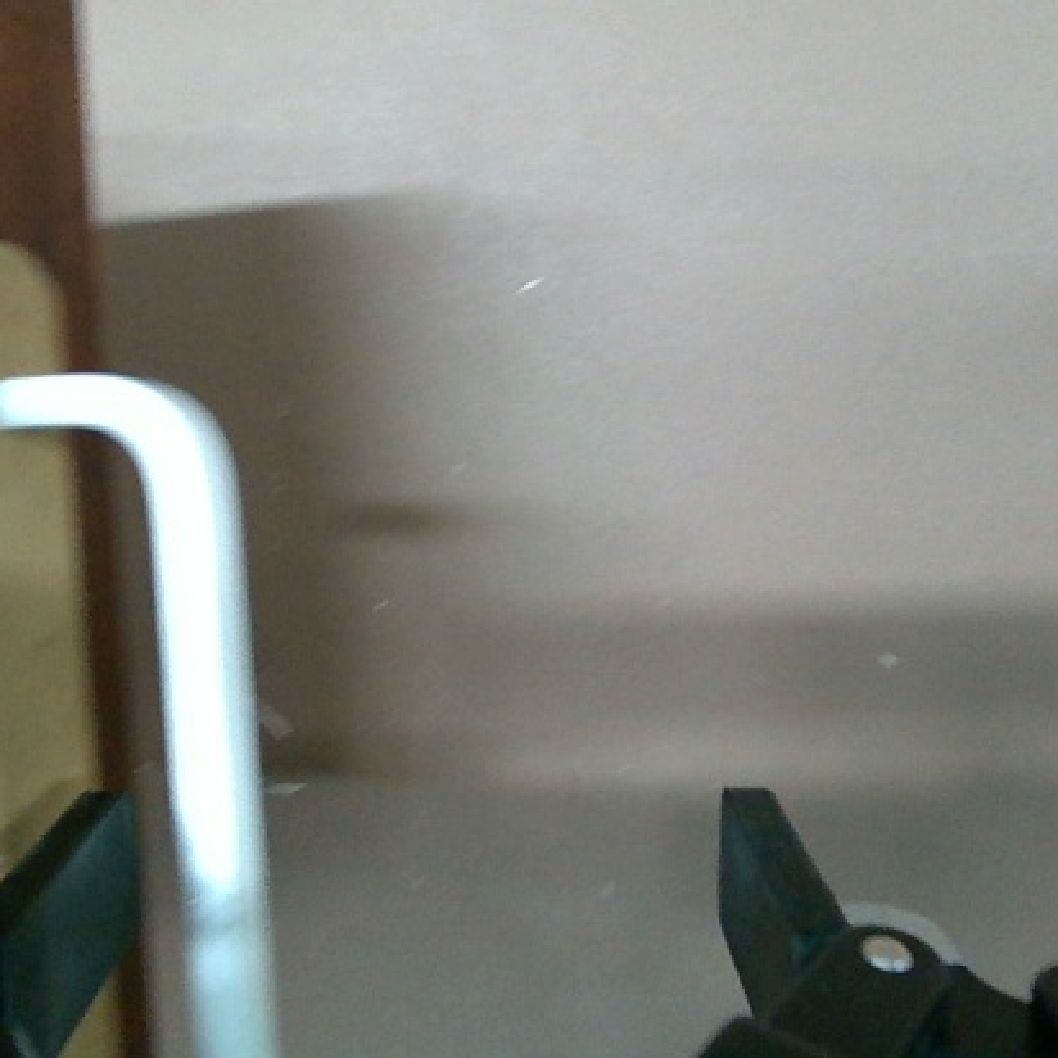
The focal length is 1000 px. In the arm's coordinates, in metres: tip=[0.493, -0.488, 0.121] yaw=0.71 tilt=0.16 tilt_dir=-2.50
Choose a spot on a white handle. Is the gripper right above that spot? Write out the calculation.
White handle: at (178, 448)
Spot straight below the gripper: (527, 631)
Error right in the image ~ -0.031 m
Error up in the image ~ 0.065 m
Image right, in the arm's axes = (cos(yaw), sin(yaw)) = (cos(0.71), sin(0.71)) = (0.758, 0.652)
Image up, in the arm's axes = (-sin(yaw), cos(yaw)) = (-0.652, 0.758)
Move = error right * image right + error up * image up = -0.031 * (0.758, 0.652) + 0.065 * (-0.652, 0.758) = (-0.066, 0.029) m
Goal = tip + move = (0.493, -0.488) + (-0.066, 0.029) = (0.427, -0.459) m
Length of the move = sqrt((-0.066)**2 + 0.029**2) = 0.072 m
Lined up (within 0.02 m)? 0.072 >= 0.02, so no
